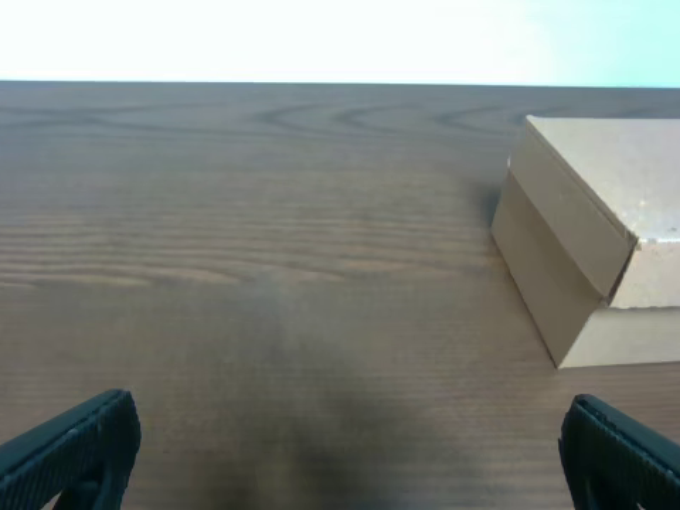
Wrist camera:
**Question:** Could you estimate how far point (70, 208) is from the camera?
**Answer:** 37.8 cm

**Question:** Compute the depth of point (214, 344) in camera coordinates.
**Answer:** 28.2 cm

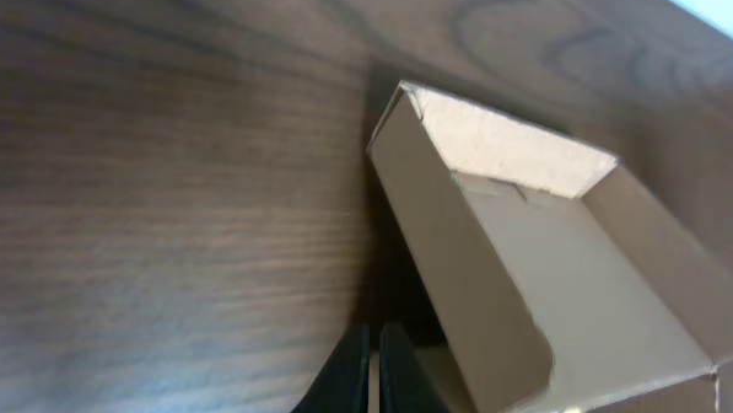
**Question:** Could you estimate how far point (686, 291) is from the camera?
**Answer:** 24.1 cm

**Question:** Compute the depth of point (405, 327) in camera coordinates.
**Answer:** 22.9 cm

